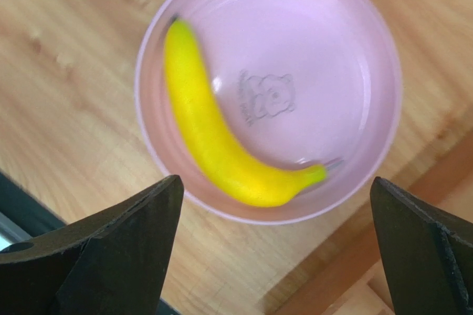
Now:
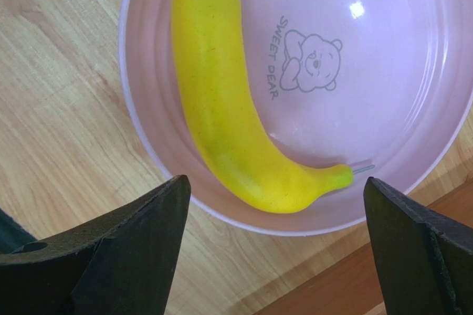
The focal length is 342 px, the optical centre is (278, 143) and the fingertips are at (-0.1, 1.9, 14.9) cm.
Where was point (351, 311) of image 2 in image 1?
[349, 279]
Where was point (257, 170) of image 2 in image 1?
[241, 175]
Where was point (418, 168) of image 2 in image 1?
[374, 156]
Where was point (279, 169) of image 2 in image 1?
[259, 173]
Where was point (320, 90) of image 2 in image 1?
[284, 112]
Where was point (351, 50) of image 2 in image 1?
[299, 79]
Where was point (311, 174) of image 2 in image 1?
[289, 174]
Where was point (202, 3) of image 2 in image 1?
[180, 74]
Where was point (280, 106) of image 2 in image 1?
[256, 130]
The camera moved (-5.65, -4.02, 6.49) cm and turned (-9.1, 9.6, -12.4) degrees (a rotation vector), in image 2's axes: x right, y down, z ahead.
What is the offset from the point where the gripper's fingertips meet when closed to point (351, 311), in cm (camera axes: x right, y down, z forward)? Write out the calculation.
In image 1: (349, 279)
Lens distortion: small
With the camera's turn undone = (349, 279) rotated by (9.1, -9.6, 12.4) degrees = (266, 223)
Disparity in y = 223 - 311 = -88 px
Pixels from centre = 223 - 143 = 80 px
Depth = (focal length · move down - pixels from centre · move ahead) / disparity = (342 · (-4.02) - 80 · 6.49) / (-88) = (-1374.84 - 519.2) / (-88) = -1894.04 / (-88) = 21.5 cm
Right of the camera = (x - centre x) · depth / focal length = (351 - 278) · 21.5 / 342 = 4.6 cm
Down from the camera = (y - centre y) · depth / focal length = (311 - 143) · 21.5 / 342 = 10.6 cm
Offset = (right, down, depth) - fingertips = (4.6, 10.6, 21.5) - (-0.1, 1.9, 14.9) = (4.7, 8.7, 6.6) cm
Between the fingers? no
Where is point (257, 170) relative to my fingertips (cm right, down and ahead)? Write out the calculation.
In image 1: (241, 175)
Lens distortion: small
With the camera's turn undone = (241, 175) rotated by (9.1, -9.6, 12.4) degrees = (181, 106)
Disparity in x = 181 - 257 = -76 px
Pixels from centre = 181 - 278 = -97 px
Depth = (focal length · move right - pixels from centre · move ahead) / disparity = (342 · (-5.65) - (-97) · 6.49) / (-76) = (-1932.3 - (-629.53)) / (-76) = -1302.77 / (-76) = 17.1 cm
Right of the camera = (x - centre x) · depth / focal length = (257 - 278) · 17.1 / 342 = -1.1 cm
Down from the camera = (y - centre y) · depth / focal length = (170 - 143) · 17.1 / 342 = 1.4 cm
Offset = (right, down, depth) - fingertips = (-1.1, 1.4, 17.1) - (-0.1, 1.9, 14.9) = (-1.0, -0.5, 2.2) cm
Between the fingers? no
